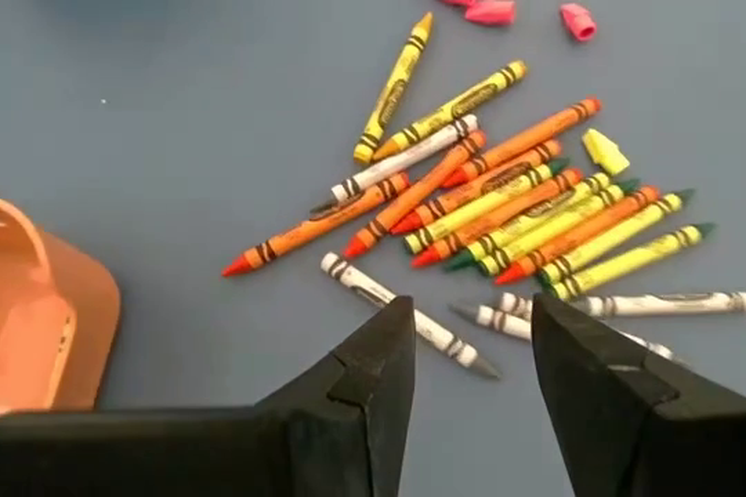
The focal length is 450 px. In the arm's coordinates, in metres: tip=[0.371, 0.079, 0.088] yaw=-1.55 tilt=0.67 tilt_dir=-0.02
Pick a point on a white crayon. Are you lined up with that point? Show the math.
White crayon: at (434, 333)
Where the gripper would land if lowered vertically: (450, 352)
Error right in the image ≈ -0.007 m
Error up in the image ≈ 0.008 m
Image right, in the arm's axes = (cos(yaw), sin(yaw)) = (cos(-1.55), sin(-1.55)) = (0.021, -1.000)
Image up, in the arm's axes = (-sin(yaw), cos(yaw)) = (1.000, 0.021)
Move = error right × image right + error up × image up = -0.007 × (0.021, -1.000) + 0.008 × (1.000, 0.021) = (0.008, 0.007) m
New position = tip + move = (0.371, 0.079) + (0.008, 0.007) = (0.379, 0.086) m
Distance to move = √(0.008² + 0.007²) = 0.011 m
Lined up (within 0.02 m)? 0.011 < 0.02, so yes
